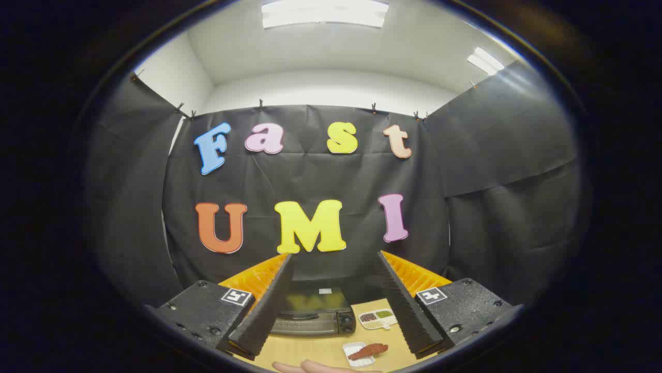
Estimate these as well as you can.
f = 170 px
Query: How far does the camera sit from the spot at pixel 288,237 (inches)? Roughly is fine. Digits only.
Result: 31
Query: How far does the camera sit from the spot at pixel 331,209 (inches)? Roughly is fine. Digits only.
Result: 34
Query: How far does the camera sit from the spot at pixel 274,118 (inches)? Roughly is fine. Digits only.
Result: 37
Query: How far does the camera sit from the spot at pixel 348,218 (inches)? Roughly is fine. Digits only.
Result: 34
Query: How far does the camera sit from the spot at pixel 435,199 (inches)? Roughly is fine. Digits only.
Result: 38
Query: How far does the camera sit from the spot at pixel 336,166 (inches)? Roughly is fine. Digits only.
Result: 37
